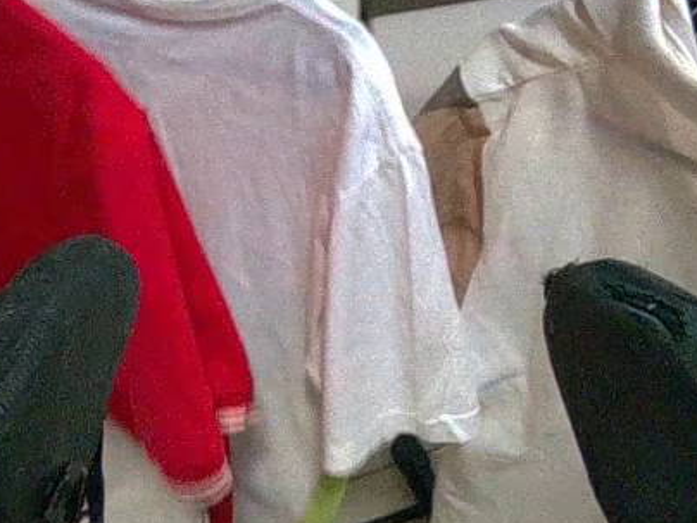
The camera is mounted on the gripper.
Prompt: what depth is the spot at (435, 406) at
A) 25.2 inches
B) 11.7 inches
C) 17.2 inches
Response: C) 17.2 inches

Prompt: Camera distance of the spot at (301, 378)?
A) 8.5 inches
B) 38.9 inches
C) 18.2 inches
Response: C) 18.2 inches

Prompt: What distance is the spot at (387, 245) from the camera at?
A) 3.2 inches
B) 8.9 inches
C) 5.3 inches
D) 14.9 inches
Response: D) 14.9 inches

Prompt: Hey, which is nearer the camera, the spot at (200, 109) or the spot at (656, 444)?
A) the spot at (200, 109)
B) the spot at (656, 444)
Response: B) the spot at (656, 444)

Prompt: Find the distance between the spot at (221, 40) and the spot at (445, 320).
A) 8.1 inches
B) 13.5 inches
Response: A) 8.1 inches

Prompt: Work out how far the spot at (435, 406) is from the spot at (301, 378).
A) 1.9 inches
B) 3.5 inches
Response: B) 3.5 inches

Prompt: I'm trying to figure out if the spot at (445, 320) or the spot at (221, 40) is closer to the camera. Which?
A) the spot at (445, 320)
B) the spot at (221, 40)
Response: B) the spot at (221, 40)

